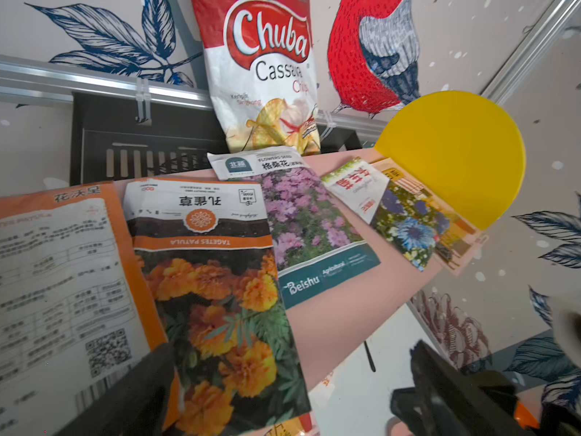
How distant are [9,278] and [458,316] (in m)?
0.899

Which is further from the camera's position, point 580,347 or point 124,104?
point 124,104

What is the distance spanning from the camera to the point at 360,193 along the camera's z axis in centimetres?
29.9

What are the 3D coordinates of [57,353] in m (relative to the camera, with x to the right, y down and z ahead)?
(-0.111, 0.060, 0.119)

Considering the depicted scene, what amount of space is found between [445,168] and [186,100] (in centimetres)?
36.1

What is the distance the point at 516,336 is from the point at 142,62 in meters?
0.922

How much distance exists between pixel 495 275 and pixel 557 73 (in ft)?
1.445

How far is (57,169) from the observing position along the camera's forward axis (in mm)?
361

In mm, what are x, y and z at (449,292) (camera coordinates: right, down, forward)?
(476, 208, 731)

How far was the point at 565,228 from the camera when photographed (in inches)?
20.08

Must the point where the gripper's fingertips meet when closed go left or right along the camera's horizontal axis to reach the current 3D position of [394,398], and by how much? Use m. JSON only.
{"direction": "right", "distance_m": 0.072}

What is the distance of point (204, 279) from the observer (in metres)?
0.162

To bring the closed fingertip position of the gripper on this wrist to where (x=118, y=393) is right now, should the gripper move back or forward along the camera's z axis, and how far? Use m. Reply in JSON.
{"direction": "back", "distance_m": 0.026}

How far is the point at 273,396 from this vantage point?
13.3 cm

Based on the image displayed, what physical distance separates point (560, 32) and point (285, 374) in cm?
78.8

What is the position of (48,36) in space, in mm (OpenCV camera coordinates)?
(-263, -185, 265)

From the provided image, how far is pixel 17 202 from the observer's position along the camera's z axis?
0.541 ft

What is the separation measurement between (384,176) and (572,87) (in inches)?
19.49

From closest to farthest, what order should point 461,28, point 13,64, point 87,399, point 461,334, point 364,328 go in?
1. point 87,399
2. point 364,328
3. point 13,64
4. point 461,28
5. point 461,334

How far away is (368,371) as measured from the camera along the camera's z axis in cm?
59.3

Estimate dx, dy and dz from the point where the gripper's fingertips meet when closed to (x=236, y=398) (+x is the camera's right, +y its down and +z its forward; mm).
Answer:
(-29, 38, 32)

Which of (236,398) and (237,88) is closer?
(236,398)

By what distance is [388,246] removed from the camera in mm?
262

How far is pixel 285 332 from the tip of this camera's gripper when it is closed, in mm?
63

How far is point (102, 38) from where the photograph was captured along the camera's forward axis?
28.3 centimetres

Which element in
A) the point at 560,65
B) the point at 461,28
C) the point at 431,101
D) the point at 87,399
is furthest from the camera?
the point at 560,65

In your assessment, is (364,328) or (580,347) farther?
(364,328)
